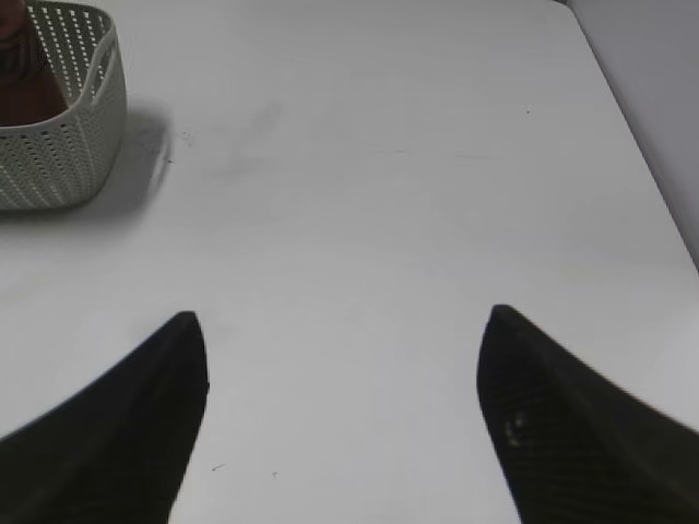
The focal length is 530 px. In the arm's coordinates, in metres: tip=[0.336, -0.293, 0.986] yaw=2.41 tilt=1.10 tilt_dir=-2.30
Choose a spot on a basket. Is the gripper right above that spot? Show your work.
Basket: at (55, 153)
Where the gripper would land: below the picture
Offset right in the picture ≈ -0.182 m
Offset up in the picture ≈ 0.205 m
Picture right, in the arm's axes = (cos(yaw), sin(yaw)) = (cos(2.41), sin(2.41)) = (-0.744, 0.668)
Picture up, in the arm's axes = (-sin(yaw), cos(yaw)) = (-0.668, -0.744)
Move = offset right * picture right + offset up * picture up = -0.182 * (-0.744, 0.668) + 0.205 * (-0.668, -0.744) = (-0.002, -0.274) m
New position = tip + move = (0.336, -0.293) + (-0.002, -0.274) = (0.334, -0.567) m
Length of the move = sqrt((-0.002)^2 + (-0.274)^2) = 0.274 m
Lined up (within 0.02 m)? 0.274 >= 0.02, so no
